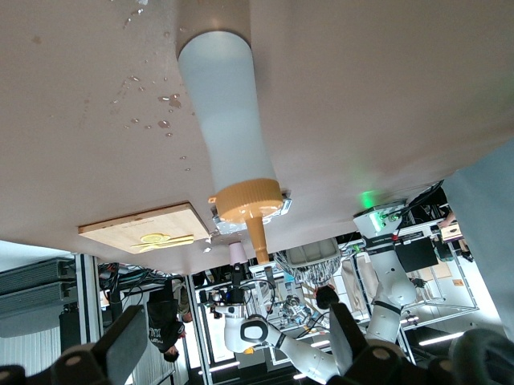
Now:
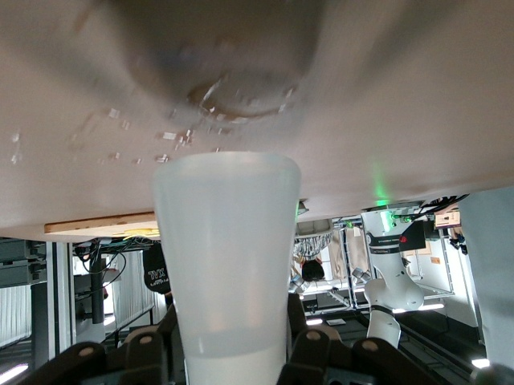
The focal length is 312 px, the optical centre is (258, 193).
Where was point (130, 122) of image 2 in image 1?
[144, 86]
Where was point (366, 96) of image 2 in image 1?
[265, 58]
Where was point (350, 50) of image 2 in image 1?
[239, 28]
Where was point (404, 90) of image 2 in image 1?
[283, 51]
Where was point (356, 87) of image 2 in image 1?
[255, 51]
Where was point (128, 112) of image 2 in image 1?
[143, 78]
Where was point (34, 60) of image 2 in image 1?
[105, 44]
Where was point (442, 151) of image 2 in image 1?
[358, 114]
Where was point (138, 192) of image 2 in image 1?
[150, 173]
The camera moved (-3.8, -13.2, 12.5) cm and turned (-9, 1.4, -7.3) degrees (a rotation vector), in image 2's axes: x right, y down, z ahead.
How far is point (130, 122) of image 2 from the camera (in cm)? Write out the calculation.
Same point in image 1: (144, 86)
Lens distortion: small
Without the rotation = (144, 86) rotated by (9, -1.4, 7.3) degrees = (145, 11)
Parallax in y = 11 - 122 = -111 px
Pixels from centre = 11 - 193 = -182 px
Depth = (focal length * move down - pixels from centre * move ahead) / parallax = (312 * (-13.2) - (-182) * 12.5) / (-111) = (-4118.4 - (-2275)) / (-111) = -1843.4 / (-111) = 16.6 cm
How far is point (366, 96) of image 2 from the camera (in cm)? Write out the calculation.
Same point in image 1: (265, 58)
Lens distortion: small
Without the rotation = (265, 58) rotated by (9, -1.4, 7.3) degrees = (280, -3)
Parallax in y = -3 - 96 = -99 px
Pixels from centre = -3 - 193 = -196 px
Depth = (focal length * move down - pixels from centre * move ahead) / parallax = (312 * (-13.2) - (-196) * 12.5) / (-99) = (-4118.4 - (-2450)) / (-99) = -1668.4 / (-99) = 16.9 cm
